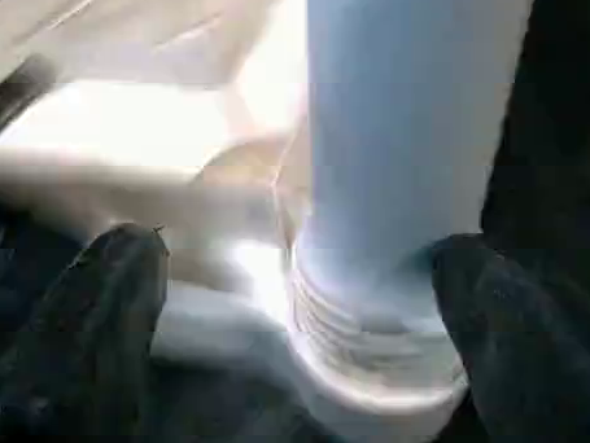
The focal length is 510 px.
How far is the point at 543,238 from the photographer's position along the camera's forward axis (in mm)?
186

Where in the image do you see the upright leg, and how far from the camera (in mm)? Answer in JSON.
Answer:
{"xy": [422, 91], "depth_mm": 83}

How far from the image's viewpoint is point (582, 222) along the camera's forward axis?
190 millimetres

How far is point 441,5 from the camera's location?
75mm

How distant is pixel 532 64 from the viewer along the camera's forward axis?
0.920 ft

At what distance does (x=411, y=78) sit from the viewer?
82 millimetres

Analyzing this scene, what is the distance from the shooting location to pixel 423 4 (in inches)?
2.96

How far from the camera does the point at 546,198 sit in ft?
0.657
